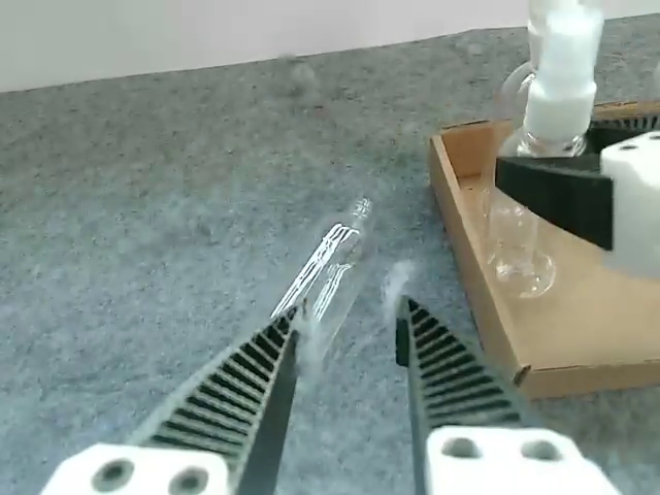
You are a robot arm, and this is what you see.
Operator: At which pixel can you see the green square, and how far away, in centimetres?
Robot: I can't answer that: there isn't a green square in the photo.
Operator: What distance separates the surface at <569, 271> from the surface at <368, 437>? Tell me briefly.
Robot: That's roughly 14.5 centimetres.
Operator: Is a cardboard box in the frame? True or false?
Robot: True
